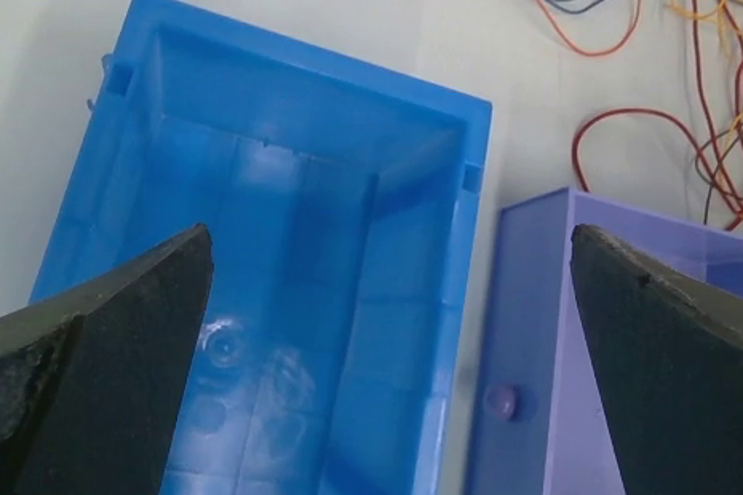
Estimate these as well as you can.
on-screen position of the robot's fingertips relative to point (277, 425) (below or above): above
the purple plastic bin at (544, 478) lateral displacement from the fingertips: 70 mm right
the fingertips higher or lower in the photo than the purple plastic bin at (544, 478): higher
